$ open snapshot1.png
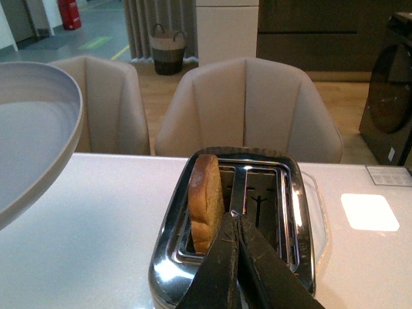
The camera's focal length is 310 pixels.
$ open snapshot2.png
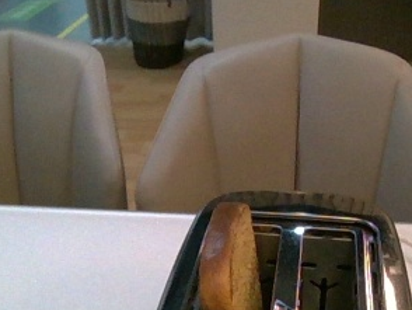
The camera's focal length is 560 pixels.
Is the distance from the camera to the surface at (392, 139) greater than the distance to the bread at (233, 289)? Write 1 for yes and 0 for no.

1

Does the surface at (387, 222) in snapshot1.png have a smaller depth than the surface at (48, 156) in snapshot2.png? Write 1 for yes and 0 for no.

1

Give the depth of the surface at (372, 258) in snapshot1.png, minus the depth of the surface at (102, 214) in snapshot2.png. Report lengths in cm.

-28.8 centimetres

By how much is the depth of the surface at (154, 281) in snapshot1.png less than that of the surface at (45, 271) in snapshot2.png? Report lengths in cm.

40.8 centimetres

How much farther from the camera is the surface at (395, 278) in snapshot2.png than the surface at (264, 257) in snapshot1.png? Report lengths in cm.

27.5 centimetres

